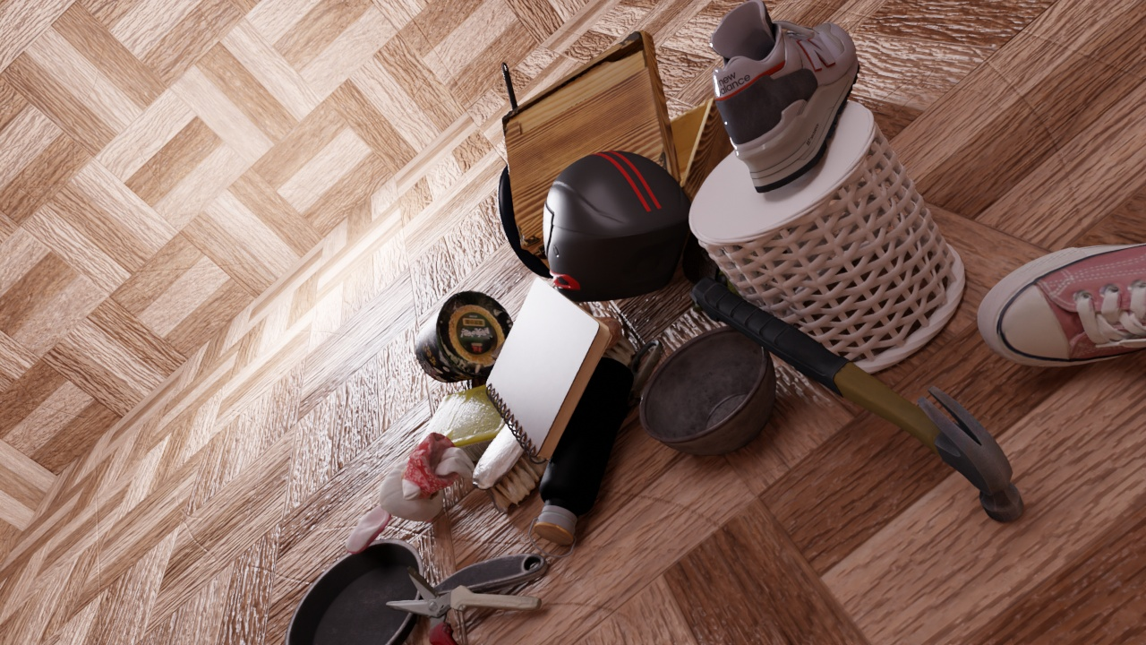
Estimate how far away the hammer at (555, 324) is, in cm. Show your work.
Edge pixels: (502, 349), (631, 348)
Actual size across the view ≈ 16.5 cm
Apparent size = √((631 − 502)² + (349 − 348)²) = 129 px
Focal length ≈ 820 px
Distance = focal length × actual size ÷ apparent size = 820 × 16.5 ÷ 129 = 104.9 cm
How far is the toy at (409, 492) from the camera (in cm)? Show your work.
Edge pixels: (353, 553), (459, 448)
Actual size across the view ≈ 18.6 cm
Apparent size = √((459 − 353)² + (553 − 448)²) = 149 px
Distance = focal length × actual size ÷ apparent size = 820 × 18.6 ÷ 149 = 102.4 cm
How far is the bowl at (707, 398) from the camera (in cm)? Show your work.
Edge pixels: (642, 393), (776, 392)
Actual size across the view ≈ 13.2 cm
Apparent size = √((776 − 642)² + (393 − 392)²) = 134 px
Distance = focal length × actual size ÷ apparent size = 820 × 13.2 ÷ 134 = 80.8 cm
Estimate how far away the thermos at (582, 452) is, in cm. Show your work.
Edge pixels: (621, 362), (549, 543)
Actual size across the view ≈ 21.2 cm
Apparent size = √((621 − 549)² + (543 − 362)²) = 195 px
Distance = focal length × actual size ÷ apparent size = 820 × 21.2 ÷ 195 = 89.1 cm
